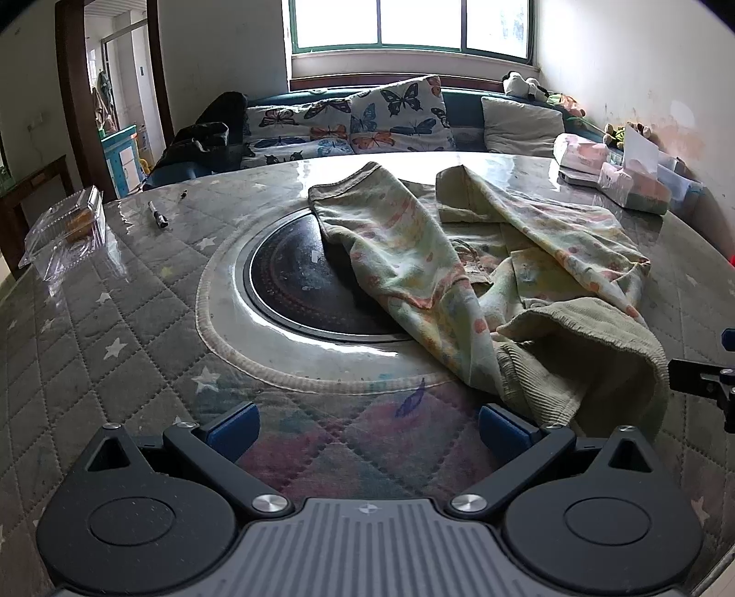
(1) Estimate the camera's range to the round hotplate at x=294, y=280. Tell me briefly.
Solution: It's 287 mm away.
(2) Estimate the camera's range to the spot at x=547, y=183. Tell me briefly.
Solution: It's 475 mm away.
(3) Estimate the camera's range to the spot at x=660, y=304. Tell me briefly.
Solution: It's 247 mm away.
(4) Estimate the camera's range to the spot at x=473, y=131. Tell me briefly.
Solution: It's 1804 mm away.
(5) Estimate the camera's range to the spot at x=506, y=372. Tell me briefly.
Solution: It's 173 mm away.
